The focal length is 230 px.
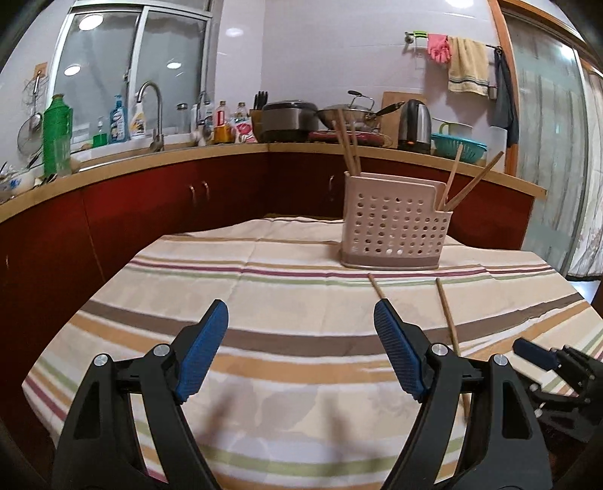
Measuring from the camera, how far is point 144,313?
0.807ft

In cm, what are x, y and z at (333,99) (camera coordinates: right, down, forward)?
(19.9, -92.0, 127.9)

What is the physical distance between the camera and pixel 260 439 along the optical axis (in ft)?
0.423

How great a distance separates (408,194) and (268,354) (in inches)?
11.10

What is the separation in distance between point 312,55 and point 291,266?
1574 mm

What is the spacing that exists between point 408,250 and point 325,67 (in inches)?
57.23

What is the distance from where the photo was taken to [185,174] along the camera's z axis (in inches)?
26.69

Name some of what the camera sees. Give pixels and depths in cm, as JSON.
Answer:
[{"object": "striped tablecloth", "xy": [189, 294], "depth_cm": 29.3}, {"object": "pale pink perforated utensil holder", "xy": [396, 222], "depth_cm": 33.3}, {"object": "kettle", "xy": [415, 124], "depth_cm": 74.8}]

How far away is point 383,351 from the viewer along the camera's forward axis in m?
0.216

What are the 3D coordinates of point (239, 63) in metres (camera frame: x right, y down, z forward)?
(-0.459, -1.303, 1.272)

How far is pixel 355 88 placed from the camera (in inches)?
46.17

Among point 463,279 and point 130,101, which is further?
point 130,101

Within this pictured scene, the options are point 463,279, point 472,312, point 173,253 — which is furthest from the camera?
point 173,253

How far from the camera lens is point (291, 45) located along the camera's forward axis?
1.253 meters

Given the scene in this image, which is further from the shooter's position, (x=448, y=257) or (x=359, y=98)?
(x=359, y=98)

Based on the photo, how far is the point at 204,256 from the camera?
0.397 meters

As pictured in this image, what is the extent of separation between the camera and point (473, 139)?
913 millimetres

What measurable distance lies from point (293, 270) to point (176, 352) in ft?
0.964
